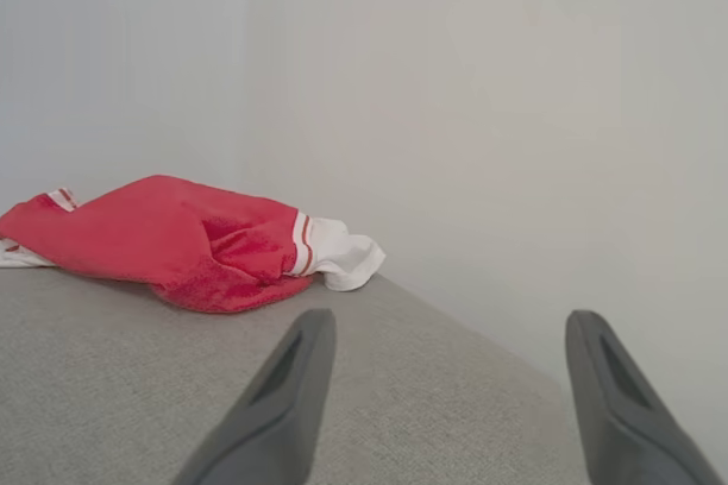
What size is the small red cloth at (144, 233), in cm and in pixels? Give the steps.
True size ≈ 24.0 cm
Edges: (17, 204), (294, 269)
Size in pixels = √((294 - 17)² + (269 - 204)²) = 285 px
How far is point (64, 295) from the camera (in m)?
0.409
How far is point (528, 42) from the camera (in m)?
0.609
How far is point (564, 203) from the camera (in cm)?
60.9
